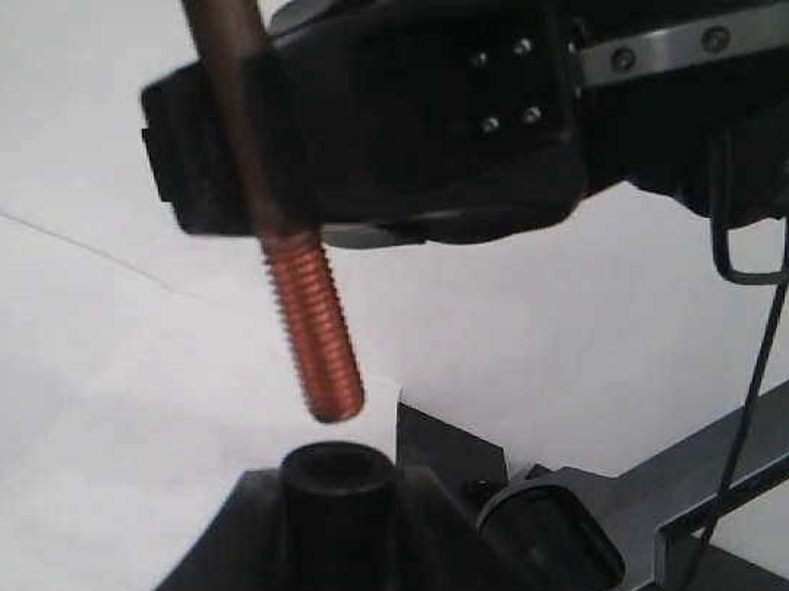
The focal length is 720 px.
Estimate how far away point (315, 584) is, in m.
0.104
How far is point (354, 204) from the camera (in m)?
0.143
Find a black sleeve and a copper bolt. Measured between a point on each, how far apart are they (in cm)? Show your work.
Black sleeve: pixel (335, 587), depth ~ 10.4 cm
Copper bolt: pixel (303, 313), depth ~ 12.3 cm
Difference in the image plane ~ 4.0 cm
Depth difference = 12.3 - 10.4 = 1.9 cm
Total distance = sqrt(difference in the image plane**2 + depth difference**2) = sqrt(4.0**2 + 1.9**2) = 4.4 cm
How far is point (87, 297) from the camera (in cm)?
71.2
